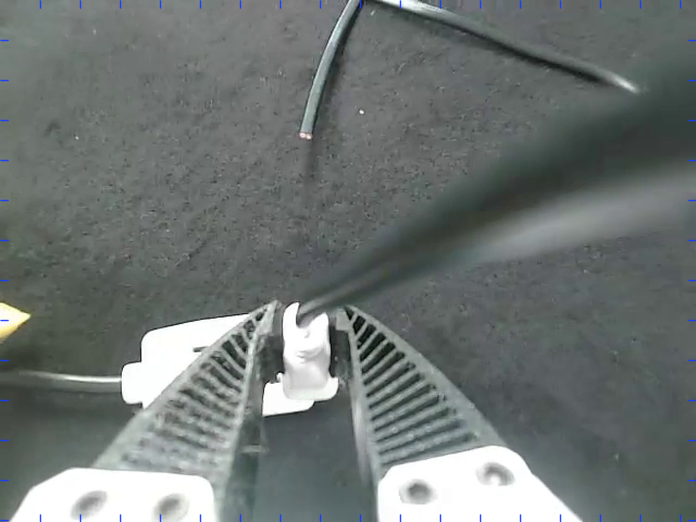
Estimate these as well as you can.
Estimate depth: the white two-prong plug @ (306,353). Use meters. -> 0.121 m
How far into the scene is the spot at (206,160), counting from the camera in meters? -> 0.198 m
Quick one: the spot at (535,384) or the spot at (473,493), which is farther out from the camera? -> The spot at (535,384)
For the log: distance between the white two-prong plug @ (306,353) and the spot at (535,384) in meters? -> 0.091 m
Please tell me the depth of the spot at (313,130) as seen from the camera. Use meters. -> 0.204 m
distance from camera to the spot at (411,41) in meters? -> 0.221 m
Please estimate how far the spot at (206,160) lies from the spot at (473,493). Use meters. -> 0.164 m
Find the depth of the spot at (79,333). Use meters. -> 0.173 m
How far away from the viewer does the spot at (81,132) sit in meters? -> 0.201 m
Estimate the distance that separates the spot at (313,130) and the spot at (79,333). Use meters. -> 0.117 m
